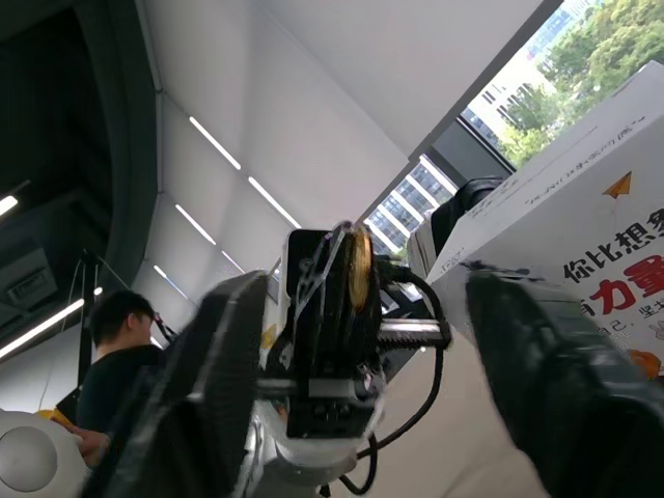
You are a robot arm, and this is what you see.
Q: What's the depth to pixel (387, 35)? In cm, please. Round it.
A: 106 cm
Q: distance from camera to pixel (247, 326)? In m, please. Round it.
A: 0.09 m
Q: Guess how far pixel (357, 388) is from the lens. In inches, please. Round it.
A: 6 in
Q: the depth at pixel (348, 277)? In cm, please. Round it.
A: 13 cm
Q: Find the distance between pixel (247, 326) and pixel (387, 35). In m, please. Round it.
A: 1.15 m
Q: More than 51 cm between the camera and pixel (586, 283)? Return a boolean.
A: false
